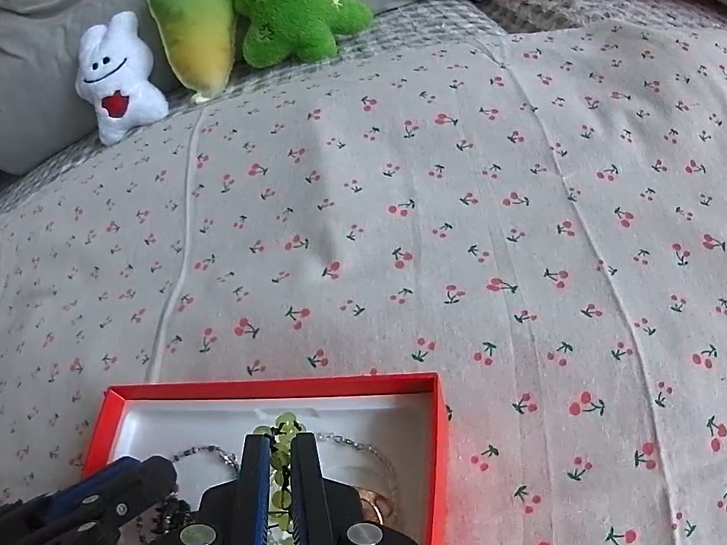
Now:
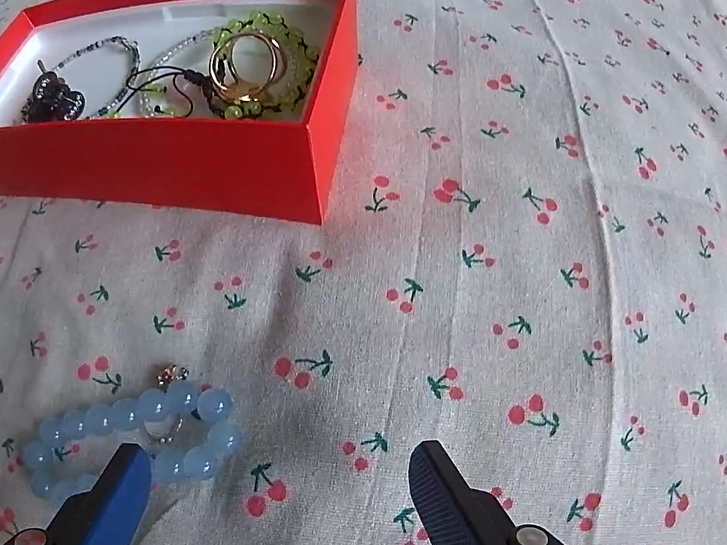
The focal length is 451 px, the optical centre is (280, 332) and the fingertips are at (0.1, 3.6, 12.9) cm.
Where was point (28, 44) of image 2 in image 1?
[127, 418]
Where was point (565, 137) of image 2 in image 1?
[643, 447]
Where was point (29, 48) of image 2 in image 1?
[128, 427]
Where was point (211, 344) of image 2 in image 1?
out of view
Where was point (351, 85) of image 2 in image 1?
[446, 449]
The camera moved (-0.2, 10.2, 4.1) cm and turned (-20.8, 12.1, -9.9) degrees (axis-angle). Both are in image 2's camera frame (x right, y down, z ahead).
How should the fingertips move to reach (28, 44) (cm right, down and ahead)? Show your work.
In image 1: (127, 418)
Lens distortion: too large to triangulate
Depth by eye: about 17.7 cm
Right of the camera: about -13.5 cm
Down from the camera: about -15.4 cm
Offset = (right, down, depth) - fingertips = (-13.5, -15.4, 17.7) - (0.1, 3.6, 12.9) = (-13.6, -19.0, 4.8) cm
Would closing now pinch that exact spot? no
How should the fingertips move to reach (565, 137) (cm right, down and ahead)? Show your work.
In image 1: (643, 447)
Lens distortion: too large to triangulate
Depth by eye: about 15.9 cm
Right of the camera: about 12.8 cm
Down from the camera: about -8.7 cm
Offset = (right, down, depth) - fingertips = (12.8, -8.7, 15.9) - (0.1, 3.6, 12.9) = (12.7, -12.3, 3.0) cm
Would closing now pinch that exact spot? no
